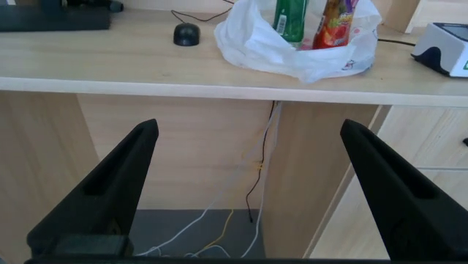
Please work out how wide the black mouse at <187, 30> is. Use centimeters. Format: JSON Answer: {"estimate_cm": 4.9}
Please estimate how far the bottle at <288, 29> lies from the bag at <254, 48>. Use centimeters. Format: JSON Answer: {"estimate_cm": 18.8}
